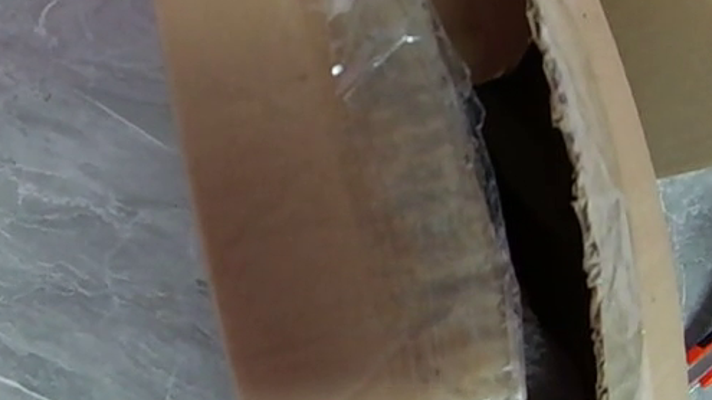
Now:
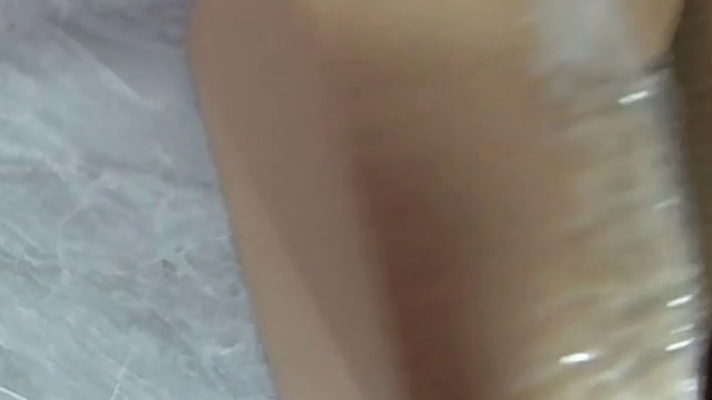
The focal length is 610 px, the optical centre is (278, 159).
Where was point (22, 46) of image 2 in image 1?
[59, 112]
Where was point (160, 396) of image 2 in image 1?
[207, 399]
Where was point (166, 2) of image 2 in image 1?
hidden
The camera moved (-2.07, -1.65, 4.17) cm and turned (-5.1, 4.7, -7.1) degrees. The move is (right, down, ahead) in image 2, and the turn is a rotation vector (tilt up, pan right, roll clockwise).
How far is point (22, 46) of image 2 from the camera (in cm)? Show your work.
Match in image 1: (59, 112)
Lens distortion: too large to triangulate
Depth by eye: about 25.1 cm
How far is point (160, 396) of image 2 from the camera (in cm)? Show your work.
Match in image 1: (207, 399)
Lens distortion: too large to triangulate
Depth by eye: about 25.2 cm
